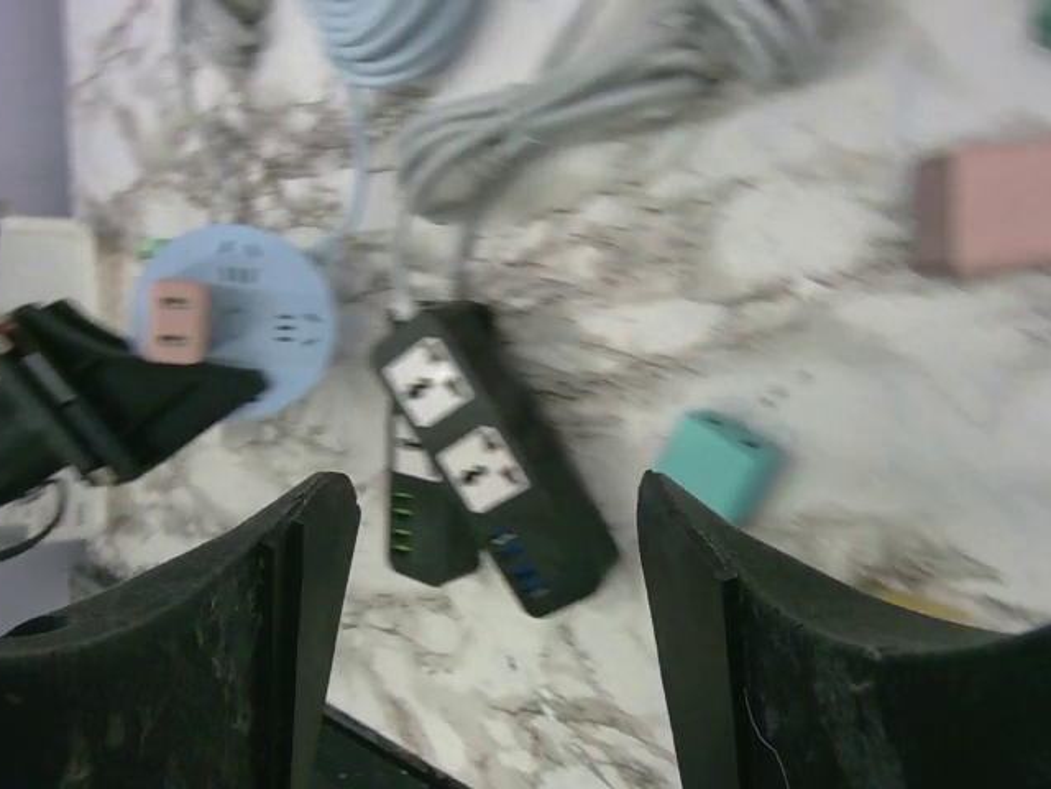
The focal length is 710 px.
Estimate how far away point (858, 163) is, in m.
0.28
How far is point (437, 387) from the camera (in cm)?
34.1
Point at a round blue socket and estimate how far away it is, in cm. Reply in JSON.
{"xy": [270, 288], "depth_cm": 39.0}
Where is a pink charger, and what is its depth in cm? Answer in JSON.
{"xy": [994, 189], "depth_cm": 22.8}
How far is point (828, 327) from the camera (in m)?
0.29
